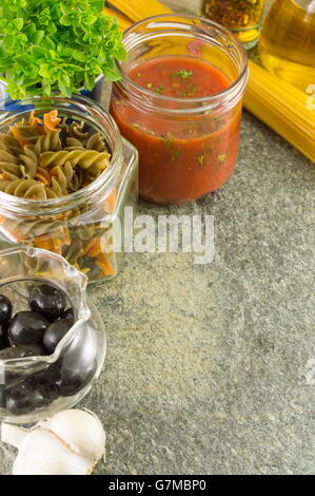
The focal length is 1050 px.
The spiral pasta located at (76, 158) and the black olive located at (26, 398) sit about 14 cm from each other.
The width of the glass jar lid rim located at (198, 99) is 8 cm.
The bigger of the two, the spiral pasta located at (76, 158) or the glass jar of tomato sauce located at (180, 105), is the glass jar of tomato sauce.
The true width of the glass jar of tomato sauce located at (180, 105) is 8 cm.
